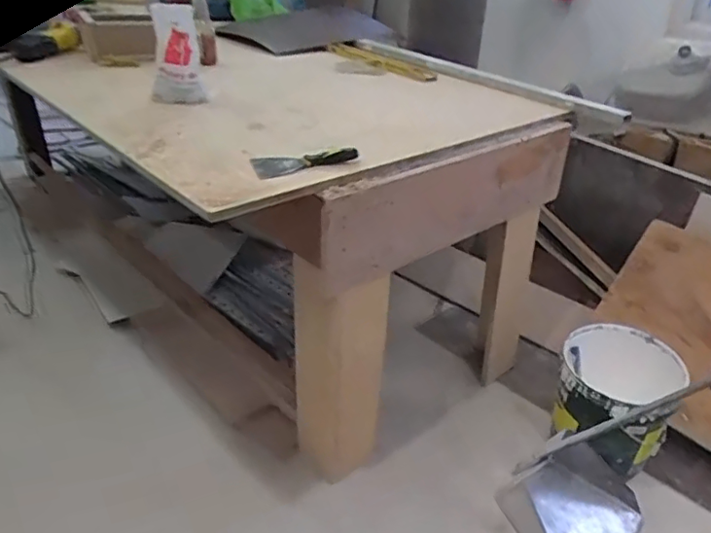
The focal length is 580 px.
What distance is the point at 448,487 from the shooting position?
1.45m

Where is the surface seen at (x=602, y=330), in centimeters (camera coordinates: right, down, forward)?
(67.0, 17.3, 153.6)

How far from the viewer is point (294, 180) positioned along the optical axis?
3.359 feet

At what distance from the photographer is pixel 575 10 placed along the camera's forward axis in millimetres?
2495

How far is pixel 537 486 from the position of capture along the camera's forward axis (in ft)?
2.81

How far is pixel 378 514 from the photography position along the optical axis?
1.41m

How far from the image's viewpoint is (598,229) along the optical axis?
2.09 meters

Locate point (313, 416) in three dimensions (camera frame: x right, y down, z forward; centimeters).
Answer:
(-9.5, 34.6, 135.8)

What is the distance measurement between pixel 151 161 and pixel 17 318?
1261mm

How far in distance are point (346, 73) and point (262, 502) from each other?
1180 millimetres

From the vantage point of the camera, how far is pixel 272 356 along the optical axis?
5.868 feet

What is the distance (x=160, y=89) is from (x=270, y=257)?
1012 millimetres

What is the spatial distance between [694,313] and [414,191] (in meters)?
1.05

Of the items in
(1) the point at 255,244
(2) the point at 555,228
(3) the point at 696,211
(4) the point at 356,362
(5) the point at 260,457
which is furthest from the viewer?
(1) the point at 255,244

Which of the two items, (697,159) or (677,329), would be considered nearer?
(677,329)

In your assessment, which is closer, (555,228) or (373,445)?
(373,445)

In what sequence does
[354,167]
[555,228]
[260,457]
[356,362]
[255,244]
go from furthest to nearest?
[255,244]
[555,228]
[260,457]
[356,362]
[354,167]

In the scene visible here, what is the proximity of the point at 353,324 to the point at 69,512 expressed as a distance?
718 millimetres

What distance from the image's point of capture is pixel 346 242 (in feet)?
3.52

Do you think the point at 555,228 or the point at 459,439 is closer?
the point at 459,439

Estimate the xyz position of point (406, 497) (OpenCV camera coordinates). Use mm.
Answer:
(126, 570, 1438)

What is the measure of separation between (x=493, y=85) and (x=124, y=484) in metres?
1.38

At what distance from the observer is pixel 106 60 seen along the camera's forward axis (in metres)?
1.66
